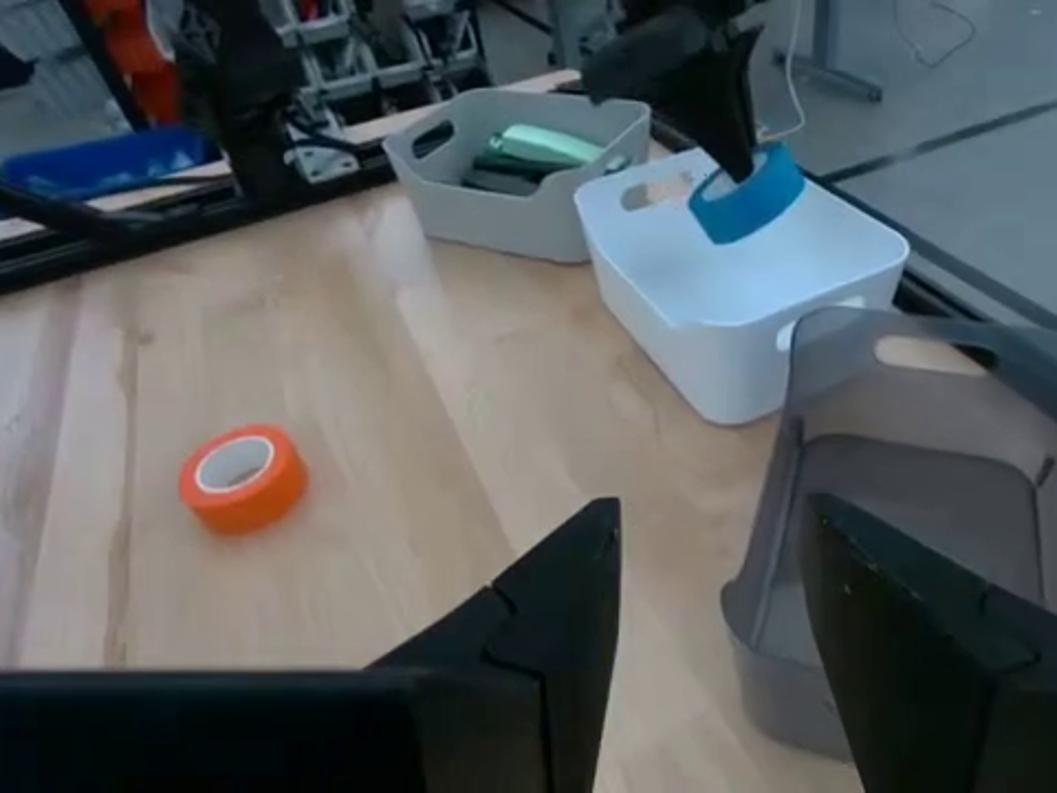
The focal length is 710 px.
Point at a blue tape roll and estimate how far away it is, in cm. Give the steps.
Pixel: (741, 210)
Opposite edges: (698, 223), (795, 167)
Size in the image = sqrt((795 - 698)^2 + (223 - 167)^2) = 112 px
Real size ≈ 6.1 cm
Distance = focal length * real size / size in the image = 710 * 6.1 / 112 = 38.7 cm
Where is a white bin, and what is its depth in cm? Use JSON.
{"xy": [707, 300], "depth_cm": 50.5}
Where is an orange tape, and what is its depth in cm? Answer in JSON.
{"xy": [243, 481], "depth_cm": 41.1}
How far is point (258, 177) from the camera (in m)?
0.658
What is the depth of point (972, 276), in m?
2.025
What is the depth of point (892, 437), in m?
0.393
